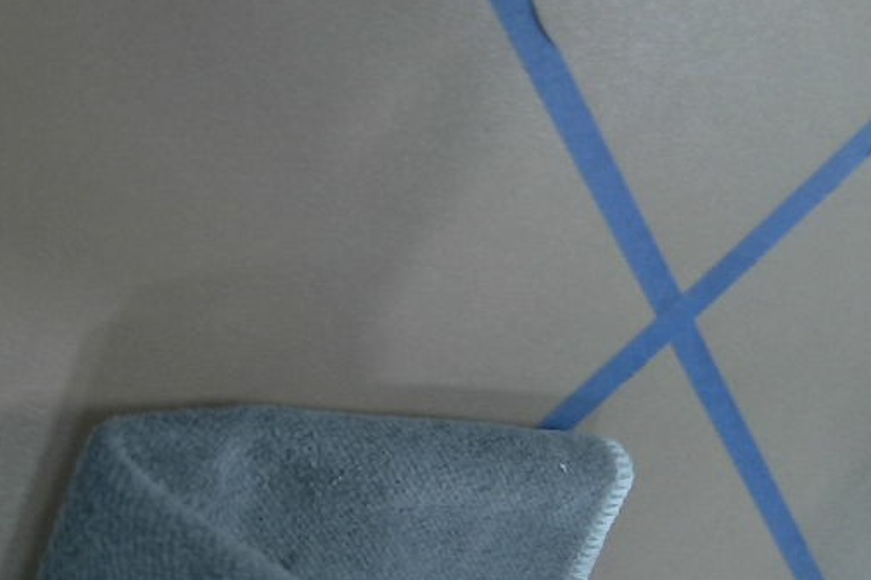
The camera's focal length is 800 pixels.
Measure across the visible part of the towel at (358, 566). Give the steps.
True span ≈ 14.9 cm
Endpoints: (40, 566), (590, 566)
Apparent span = 590 - 40 = 550 px
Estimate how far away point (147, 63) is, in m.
0.165
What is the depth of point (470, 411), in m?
0.220
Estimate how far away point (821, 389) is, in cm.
27.1
